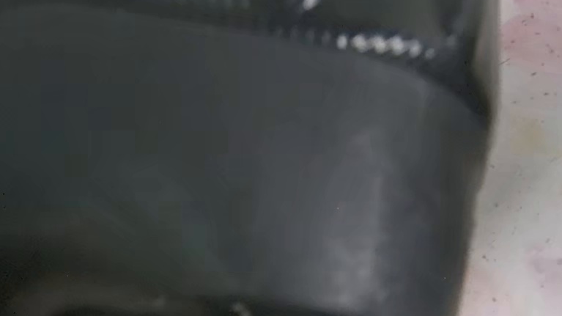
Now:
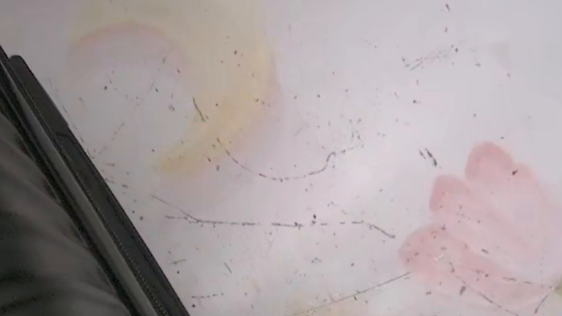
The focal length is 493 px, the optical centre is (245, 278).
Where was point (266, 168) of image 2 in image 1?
out of view
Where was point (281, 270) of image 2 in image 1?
hidden
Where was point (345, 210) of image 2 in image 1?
hidden
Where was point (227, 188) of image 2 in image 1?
hidden
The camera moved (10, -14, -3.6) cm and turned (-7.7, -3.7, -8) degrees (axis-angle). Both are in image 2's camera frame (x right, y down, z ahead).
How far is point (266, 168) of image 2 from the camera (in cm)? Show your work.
Match in image 1: out of view, so can't triangulate
Estimated depth ~ 33.0 cm
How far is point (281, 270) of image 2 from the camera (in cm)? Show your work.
Match in image 1: hidden, so can't triangulate
Estimated depth ~ 32.0 cm
